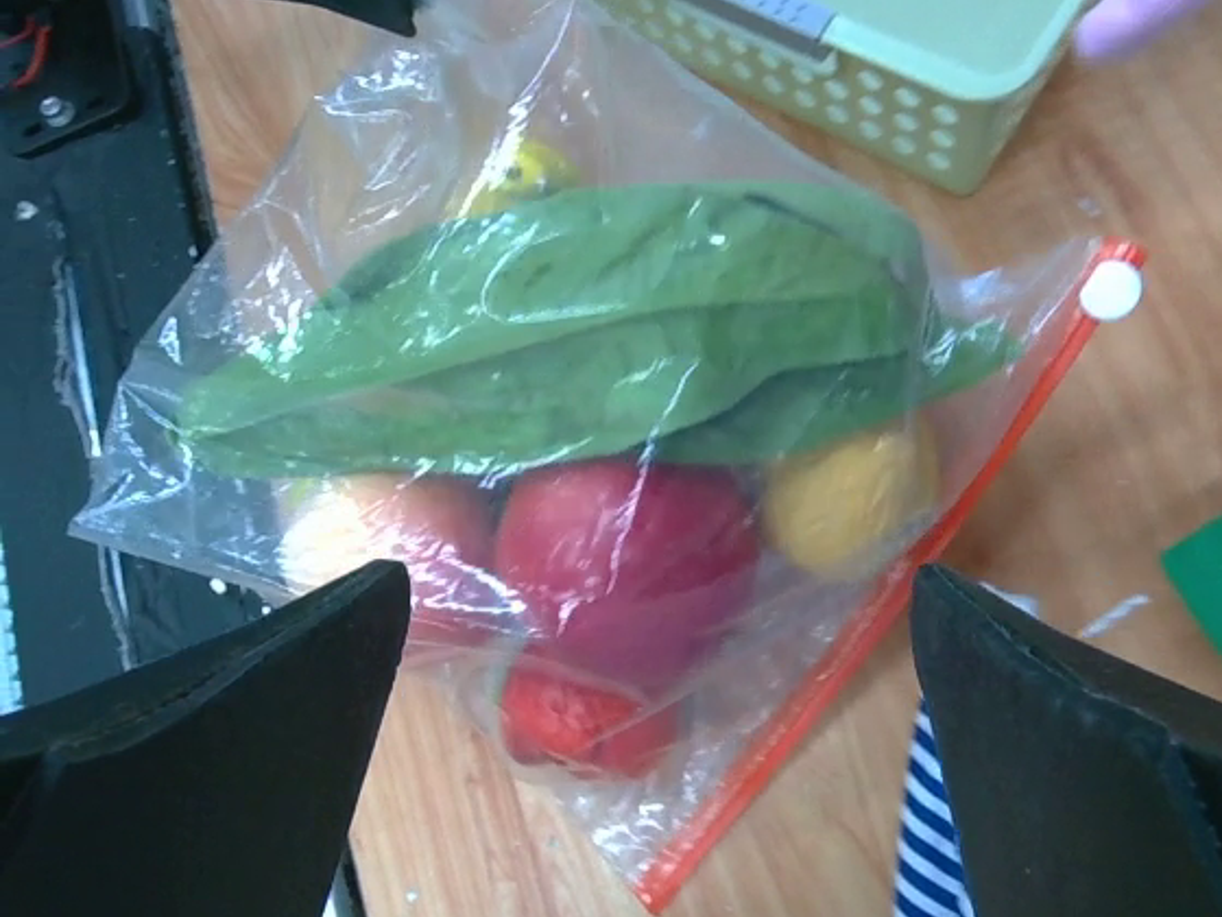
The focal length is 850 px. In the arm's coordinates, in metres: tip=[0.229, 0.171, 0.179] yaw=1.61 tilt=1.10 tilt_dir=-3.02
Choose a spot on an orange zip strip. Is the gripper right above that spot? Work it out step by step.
Orange zip strip: at (657, 889)
Spot straight below the gripper: (745, 631)
Offset right in the image ≈ -0.033 m
Offset up in the image ≈ -0.090 m
Image right, in the arm's axes = (cos(yaw), sin(yaw)) = (cos(1.61), sin(1.61)) = (-0.039, 0.999)
Image up, in the arm's axes = (-sin(yaw), cos(yaw)) = (-0.999, -0.039)
Move = offset right × image right + offset up × image up = -0.033 × (-0.039, 0.999) + (-0.090) × (-0.999, -0.039) = (0.091, -0.029) m
New position = tip + move = (0.229, 0.171) + (0.091, -0.029) = (0.320, 0.142) m
Length of the move = √(0.091² + (-0.029)²) = 0.096 m
Lined up (within 0.02 m)? 0.096 ≥ 0.02, so no
